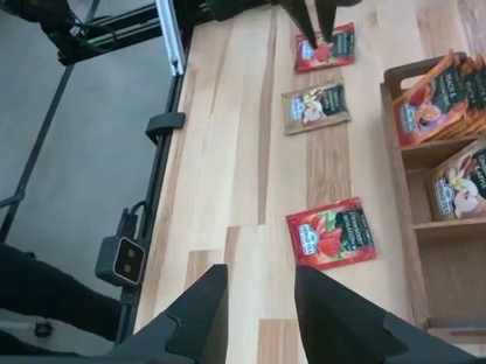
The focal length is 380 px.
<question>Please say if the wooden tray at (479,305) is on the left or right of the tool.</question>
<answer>right</answer>
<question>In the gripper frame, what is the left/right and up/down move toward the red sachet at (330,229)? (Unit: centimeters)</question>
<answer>9.2 right and 9.1 down</answer>
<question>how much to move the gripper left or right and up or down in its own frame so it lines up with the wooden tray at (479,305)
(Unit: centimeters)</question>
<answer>18.8 right and 11.6 down</answer>
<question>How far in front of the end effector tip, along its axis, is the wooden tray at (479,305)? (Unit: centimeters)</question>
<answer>15.4</answer>
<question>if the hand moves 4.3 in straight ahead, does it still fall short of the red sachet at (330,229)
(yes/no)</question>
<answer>yes</answer>
